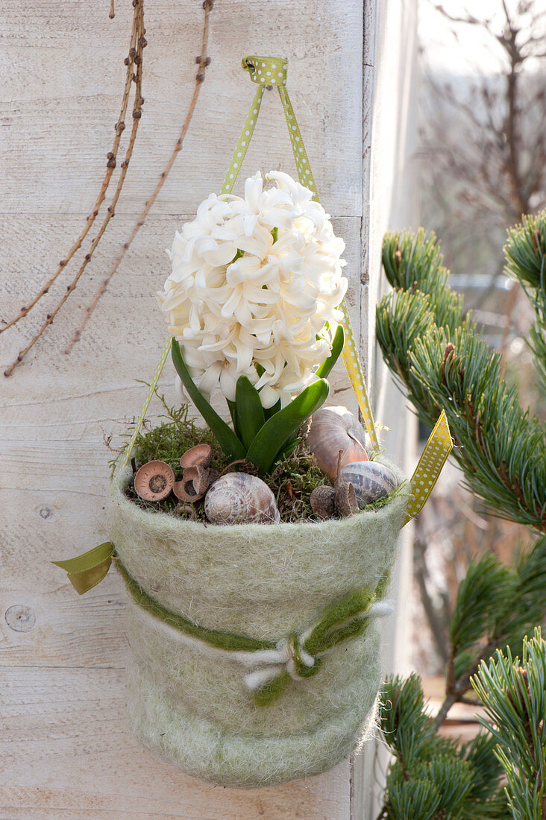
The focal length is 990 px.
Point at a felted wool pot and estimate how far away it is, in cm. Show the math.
Position in the image: (253, 607)
Endpoints: (236, 525), (265, 784)
Span in pixels = √((265 − 236)² + (784 − 525)²) = 261 px
Actual span ≈ 12.2 cm
Depth = focal length × actual span ÷ span in pixels = 990 × 12.2 ÷ 261 = 46.3 cm
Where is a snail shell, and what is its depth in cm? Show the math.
Position in the image: (241, 501)
Endpoints: (205, 496), (276, 505)
Span in pixels = √((276 − 205)² + (505 − 496)²) = 72 px
Actual span ≈ 3.2 cm
Depth = focal length × actual span ÷ span in pixels = 990 × 3.2 ÷ 72 = 44.0 cm
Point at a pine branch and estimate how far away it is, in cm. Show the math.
Position in the image: (461, 380)
Endpoints: (384, 240), (539, 531)
Span in pixels = √((539 − 384)² + (531 − 240)²) = 330 px
Actual span ≈ 19.1 cm
Depth = focal length × actual span ÷ span in pixels = 990 × 19.1 ÷ 330 = 57.3 cm
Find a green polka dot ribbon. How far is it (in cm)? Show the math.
Position in the image: (306, 179)
Endpoints: (250, 54), (378, 448)
Span in pixels = √((378 − 250)² + (448 − 54)²) = 414 px
Actual span ≈ 20.9 cm
Depth = focal length × actual span ÷ span in pixels = 990 × 20.9 ÷ 414 = 50.0 cm
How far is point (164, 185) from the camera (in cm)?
57.0
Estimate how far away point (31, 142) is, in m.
0.57
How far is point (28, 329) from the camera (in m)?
0.59
